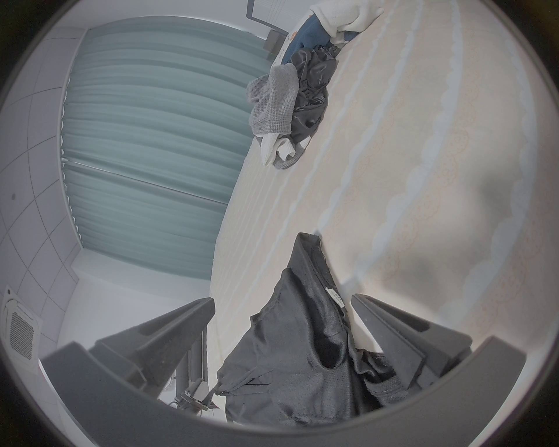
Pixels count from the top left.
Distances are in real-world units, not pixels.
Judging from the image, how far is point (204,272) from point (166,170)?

1.72 m

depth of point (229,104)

1.14 m

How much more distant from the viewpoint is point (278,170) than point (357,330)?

0.26 m

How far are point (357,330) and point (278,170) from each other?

0.35 m

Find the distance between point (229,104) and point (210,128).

0.29 m

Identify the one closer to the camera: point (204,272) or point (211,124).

point (211,124)

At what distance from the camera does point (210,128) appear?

1.22 m

